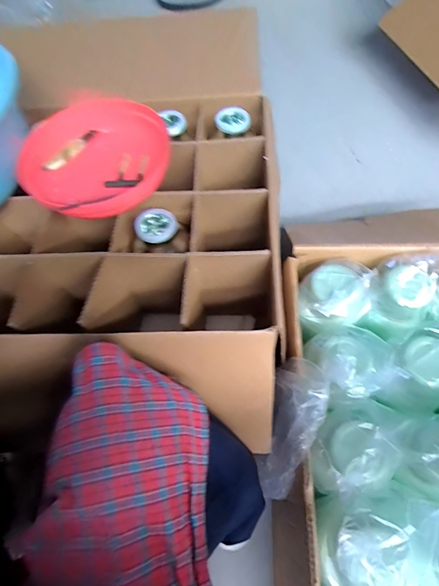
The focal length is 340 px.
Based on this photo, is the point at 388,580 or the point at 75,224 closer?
the point at 388,580

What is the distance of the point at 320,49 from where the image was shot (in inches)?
48.91

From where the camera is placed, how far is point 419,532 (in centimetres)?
41.8

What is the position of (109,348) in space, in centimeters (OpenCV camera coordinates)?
(-11.0, 5.6, 34.1)

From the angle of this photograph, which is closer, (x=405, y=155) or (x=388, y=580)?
(x=388, y=580)

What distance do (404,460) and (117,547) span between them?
39.1cm

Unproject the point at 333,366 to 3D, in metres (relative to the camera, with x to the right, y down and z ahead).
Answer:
(0.165, 0.106, 0.492)

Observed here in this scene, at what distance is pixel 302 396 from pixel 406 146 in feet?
3.12

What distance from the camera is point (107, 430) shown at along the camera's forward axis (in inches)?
11.62

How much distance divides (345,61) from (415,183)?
56.1cm

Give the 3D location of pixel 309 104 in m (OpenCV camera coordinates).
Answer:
(0.281, -0.591, 1.067)

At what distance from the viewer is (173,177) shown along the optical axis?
0.56 meters

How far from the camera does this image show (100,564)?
26.5 centimetres

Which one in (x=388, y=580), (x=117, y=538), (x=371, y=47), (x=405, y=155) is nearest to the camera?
(x=117, y=538)

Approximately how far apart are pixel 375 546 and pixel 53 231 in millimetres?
584

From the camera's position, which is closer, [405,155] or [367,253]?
[367,253]

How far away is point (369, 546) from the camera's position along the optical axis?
0.39 meters

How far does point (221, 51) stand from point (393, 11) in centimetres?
88.0

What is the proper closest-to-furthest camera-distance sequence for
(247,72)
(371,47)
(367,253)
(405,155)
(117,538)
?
(117,538), (367,253), (247,72), (405,155), (371,47)

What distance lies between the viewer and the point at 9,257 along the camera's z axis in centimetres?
44.0

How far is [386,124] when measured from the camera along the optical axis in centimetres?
107.0

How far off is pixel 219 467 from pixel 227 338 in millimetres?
141

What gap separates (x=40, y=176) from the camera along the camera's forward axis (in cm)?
50.2
